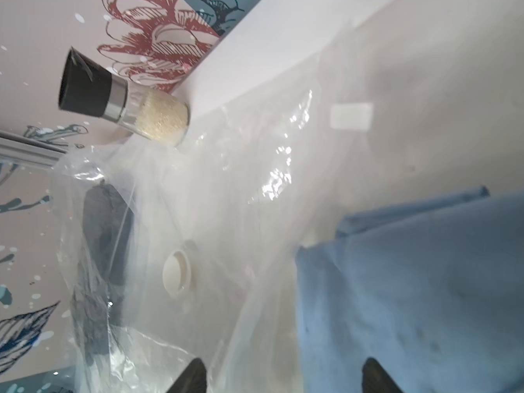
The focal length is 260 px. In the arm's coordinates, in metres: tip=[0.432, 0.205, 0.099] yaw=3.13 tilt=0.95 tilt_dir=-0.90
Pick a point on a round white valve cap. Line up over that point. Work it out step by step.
Round white valve cap: at (177, 271)
Where the gripper would land: (349, 347)
Error right in the picture: about -0.244 m
Error up in the picture: about 0.042 m
Picture right, in the arm's axes = (cos(yaw), sin(yaw)) = (cos(3.13), sin(3.13)) = (-1.000, 0.012)
Picture up, in the arm's axes = (-sin(yaw), cos(yaw)) = (-0.012, -1.000)
Move = error right * picture right + error up * picture up = -0.244 * (-1.000, 0.012) + 0.042 * (-0.012, -1.000) = (0.243, -0.045) m
New position = tip + move = (0.432, 0.205) + (0.243, -0.045) = (0.675, 0.160) m
Distance to move = sqrt(0.243^2 + (-0.045)^2) = 0.247 m
Already lined up (within 0.02 m)? 0.247 >= 0.02, so no
